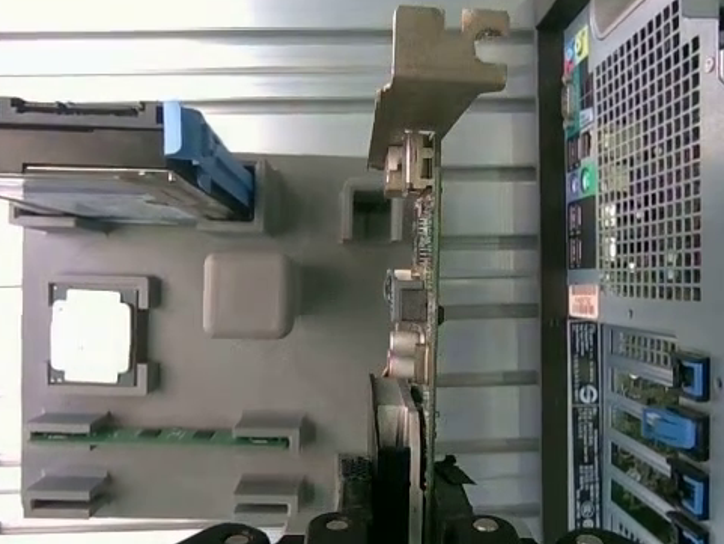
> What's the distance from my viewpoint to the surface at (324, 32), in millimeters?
About 347 millimeters.
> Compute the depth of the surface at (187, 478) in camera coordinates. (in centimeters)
About 33.2 centimeters.
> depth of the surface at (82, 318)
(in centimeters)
About 31.9 centimeters.
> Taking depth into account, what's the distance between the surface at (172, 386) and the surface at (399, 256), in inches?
About 5.9 inches.
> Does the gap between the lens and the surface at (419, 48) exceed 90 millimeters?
Yes.
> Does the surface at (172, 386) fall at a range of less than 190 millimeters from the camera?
No.
